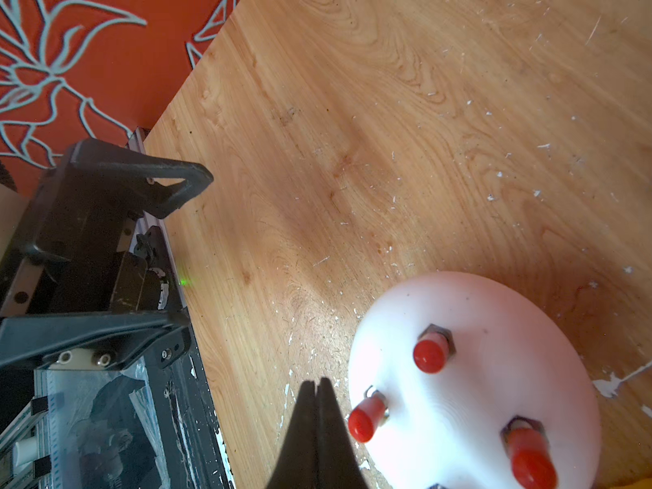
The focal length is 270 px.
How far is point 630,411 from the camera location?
0.170 meters

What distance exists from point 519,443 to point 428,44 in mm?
283

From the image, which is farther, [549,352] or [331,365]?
[331,365]

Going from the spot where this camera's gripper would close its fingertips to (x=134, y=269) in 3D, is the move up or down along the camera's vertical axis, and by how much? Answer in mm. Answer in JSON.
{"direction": "up", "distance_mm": 34}

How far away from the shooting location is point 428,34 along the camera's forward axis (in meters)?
0.252

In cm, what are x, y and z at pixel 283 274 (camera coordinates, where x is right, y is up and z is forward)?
(-4.8, -3.1, 30.5)

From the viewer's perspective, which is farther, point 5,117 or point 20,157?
point 20,157

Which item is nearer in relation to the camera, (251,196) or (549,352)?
(549,352)

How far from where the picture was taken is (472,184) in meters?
0.222

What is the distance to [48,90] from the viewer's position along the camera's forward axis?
0.407 metres

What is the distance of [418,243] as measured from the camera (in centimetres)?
23.8

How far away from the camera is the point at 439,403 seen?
0.113m

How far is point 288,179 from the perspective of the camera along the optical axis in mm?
316

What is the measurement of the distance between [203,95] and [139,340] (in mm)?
384

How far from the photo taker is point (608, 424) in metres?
0.174

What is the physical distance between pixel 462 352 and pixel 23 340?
0.655 feet

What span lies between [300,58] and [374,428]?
356 millimetres

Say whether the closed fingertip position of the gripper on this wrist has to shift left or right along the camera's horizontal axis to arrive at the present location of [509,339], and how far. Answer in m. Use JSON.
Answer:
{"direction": "right", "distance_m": 0.080}

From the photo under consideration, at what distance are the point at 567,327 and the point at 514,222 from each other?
72mm

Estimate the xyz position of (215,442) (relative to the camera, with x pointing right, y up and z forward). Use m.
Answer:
(-0.133, -0.221, 0.328)

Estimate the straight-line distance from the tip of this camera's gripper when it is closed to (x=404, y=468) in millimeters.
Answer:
58

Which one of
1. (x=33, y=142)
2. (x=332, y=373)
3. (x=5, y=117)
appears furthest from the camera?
(x=33, y=142)

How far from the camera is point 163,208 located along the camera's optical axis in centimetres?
19.2

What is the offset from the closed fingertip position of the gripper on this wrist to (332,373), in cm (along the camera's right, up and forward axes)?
(0.8, -6.6, 16.8)

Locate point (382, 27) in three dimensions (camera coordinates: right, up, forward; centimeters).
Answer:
(5.7, 20.6, 27.6)

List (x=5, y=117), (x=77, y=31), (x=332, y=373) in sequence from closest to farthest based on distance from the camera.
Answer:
1. (x=332, y=373)
2. (x=77, y=31)
3. (x=5, y=117)

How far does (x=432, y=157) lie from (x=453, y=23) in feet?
0.376
